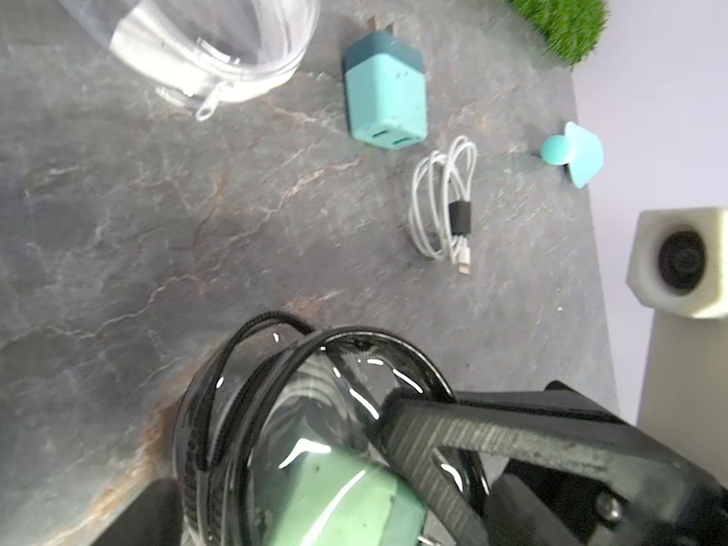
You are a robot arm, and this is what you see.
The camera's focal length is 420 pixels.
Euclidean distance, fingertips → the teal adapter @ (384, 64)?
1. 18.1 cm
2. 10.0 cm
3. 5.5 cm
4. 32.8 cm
1. 18.1 cm

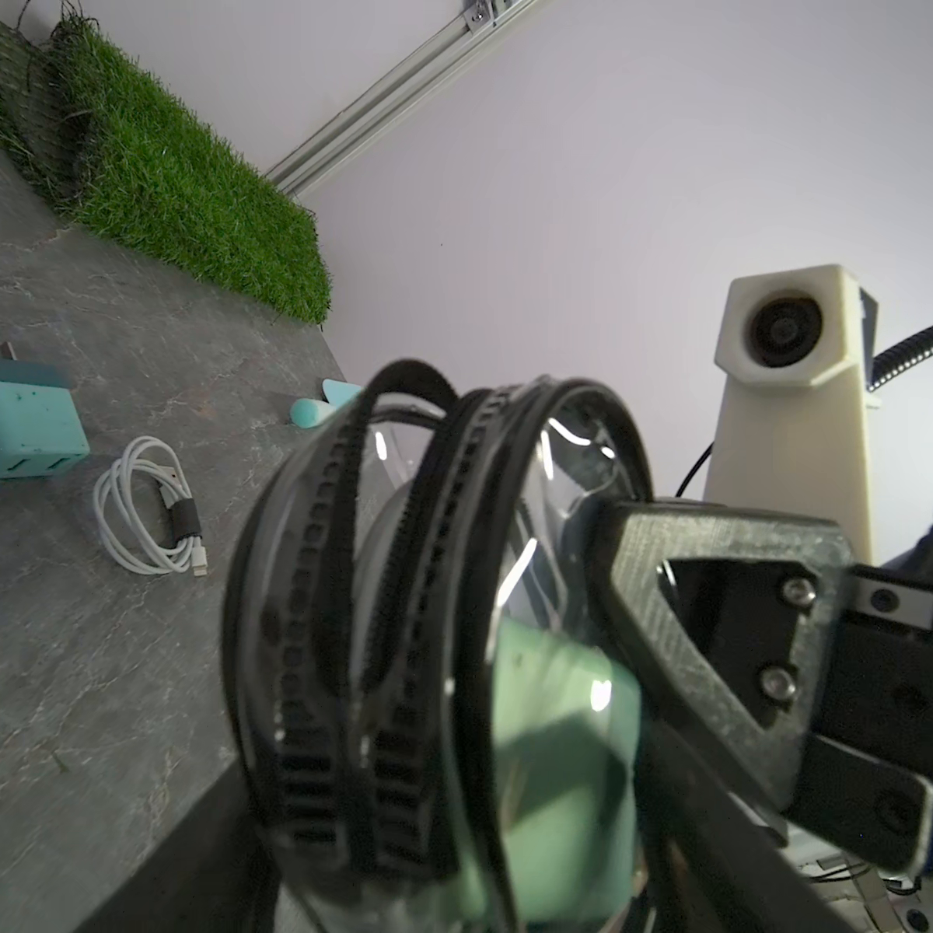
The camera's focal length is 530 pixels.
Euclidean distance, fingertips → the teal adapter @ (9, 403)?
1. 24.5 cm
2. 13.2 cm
1. 24.5 cm

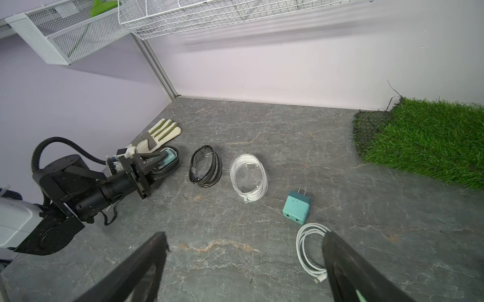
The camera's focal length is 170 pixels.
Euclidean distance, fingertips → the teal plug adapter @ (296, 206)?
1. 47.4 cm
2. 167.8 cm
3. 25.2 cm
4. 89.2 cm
3. 25.2 cm

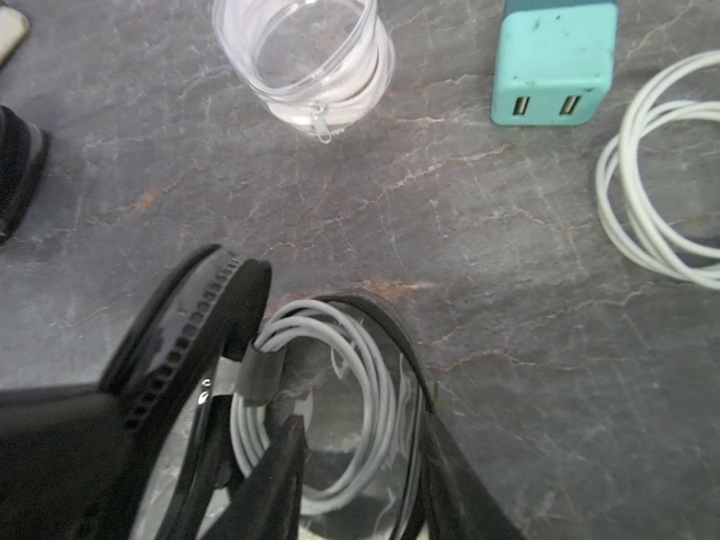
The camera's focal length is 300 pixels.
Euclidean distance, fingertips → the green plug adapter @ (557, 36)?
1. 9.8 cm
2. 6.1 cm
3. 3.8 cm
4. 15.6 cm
4. 15.6 cm

